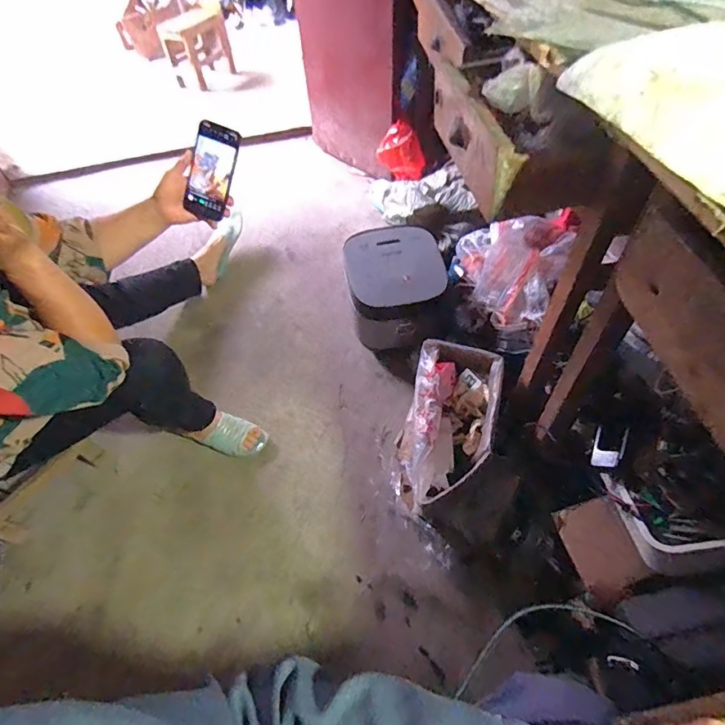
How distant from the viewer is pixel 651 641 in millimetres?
692

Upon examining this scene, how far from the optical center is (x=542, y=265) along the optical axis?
1.139 metres

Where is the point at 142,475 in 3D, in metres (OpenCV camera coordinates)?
(-0.550, 0.283, 1.166)

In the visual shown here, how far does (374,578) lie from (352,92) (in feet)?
5.168

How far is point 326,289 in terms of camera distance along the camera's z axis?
59.74 inches

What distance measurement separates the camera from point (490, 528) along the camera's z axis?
3.236 feet

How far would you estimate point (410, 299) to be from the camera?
4.042 ft

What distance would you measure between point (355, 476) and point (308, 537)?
0.596 ft

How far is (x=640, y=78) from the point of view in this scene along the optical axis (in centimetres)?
53.7

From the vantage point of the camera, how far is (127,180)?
6.260ft

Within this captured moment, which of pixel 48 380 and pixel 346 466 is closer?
pixel 48 380

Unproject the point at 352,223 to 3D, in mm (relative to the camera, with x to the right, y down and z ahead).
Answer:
(-37, -501, 1685)

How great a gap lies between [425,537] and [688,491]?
515 mm

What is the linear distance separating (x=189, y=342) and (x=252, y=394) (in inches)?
11.51

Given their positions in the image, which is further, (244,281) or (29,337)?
(244,281)

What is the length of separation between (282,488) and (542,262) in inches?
33.25

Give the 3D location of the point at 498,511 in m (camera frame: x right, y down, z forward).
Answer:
(0.289, 0.317, 0.989)

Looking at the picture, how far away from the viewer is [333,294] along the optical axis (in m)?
1.495

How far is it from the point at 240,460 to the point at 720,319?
1.026 meters

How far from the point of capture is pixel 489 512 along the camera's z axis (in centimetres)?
100.0

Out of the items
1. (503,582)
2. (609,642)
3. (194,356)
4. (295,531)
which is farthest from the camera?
(194,356)

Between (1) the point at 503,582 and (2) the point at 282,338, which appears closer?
(1) the point at 503,582

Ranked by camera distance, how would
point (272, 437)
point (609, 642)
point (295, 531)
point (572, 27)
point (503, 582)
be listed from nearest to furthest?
point (572, 27), point (609, 642), point (503, 582), point (295, 531), point (272, 437)
